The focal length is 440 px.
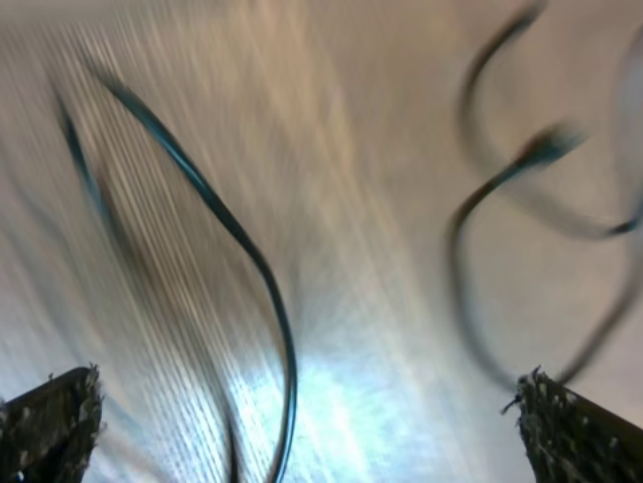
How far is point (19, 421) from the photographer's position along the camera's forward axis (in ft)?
0.23

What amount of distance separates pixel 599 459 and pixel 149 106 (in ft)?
0.75

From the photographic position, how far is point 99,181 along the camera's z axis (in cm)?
21.4

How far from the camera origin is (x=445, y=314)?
25.6 cm

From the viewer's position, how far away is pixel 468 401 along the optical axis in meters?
0.25

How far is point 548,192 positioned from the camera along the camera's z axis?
0.928 ft

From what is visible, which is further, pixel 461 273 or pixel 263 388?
pixel 461 273

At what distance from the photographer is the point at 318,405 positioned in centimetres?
23.1

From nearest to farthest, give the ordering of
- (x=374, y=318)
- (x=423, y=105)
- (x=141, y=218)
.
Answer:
(x=141, y=218) → (x=374, y=318) → (x=423, y=105)

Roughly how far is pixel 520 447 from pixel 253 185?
0.22m

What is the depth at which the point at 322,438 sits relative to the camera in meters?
0.23

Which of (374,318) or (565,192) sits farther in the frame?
(565,192)

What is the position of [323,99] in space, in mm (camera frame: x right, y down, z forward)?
(1, -81, 249)

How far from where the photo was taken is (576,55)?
0.30 meters

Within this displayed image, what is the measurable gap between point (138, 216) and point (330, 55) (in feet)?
0.46

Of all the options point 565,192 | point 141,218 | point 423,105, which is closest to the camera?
point 141,218

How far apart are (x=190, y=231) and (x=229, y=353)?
66 millimetres

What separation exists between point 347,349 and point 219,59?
173mm

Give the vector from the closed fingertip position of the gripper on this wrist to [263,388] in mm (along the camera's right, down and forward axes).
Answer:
(-28, 42, 130)

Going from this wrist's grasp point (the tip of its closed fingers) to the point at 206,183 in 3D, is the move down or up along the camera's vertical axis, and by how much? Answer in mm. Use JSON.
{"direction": "up", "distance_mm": 64}

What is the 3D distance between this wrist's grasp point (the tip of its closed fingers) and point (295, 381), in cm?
14.1

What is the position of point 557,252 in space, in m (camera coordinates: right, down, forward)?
(0.152, 0.007, 0.280)

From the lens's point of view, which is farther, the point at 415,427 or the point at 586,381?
the point at 586,381

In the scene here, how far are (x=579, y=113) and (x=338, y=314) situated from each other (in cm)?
21.6

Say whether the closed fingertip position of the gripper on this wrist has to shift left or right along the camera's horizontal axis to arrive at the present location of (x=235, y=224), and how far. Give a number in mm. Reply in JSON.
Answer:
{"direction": "left", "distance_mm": 43}

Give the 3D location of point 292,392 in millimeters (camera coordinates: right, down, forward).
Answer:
(-15, 79, 229)

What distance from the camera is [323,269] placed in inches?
9.42
